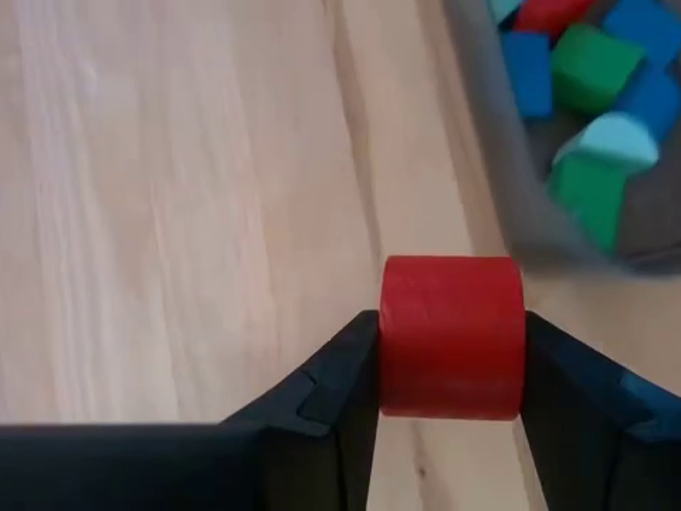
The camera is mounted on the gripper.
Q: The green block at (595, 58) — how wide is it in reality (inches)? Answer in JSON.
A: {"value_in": 1.4}
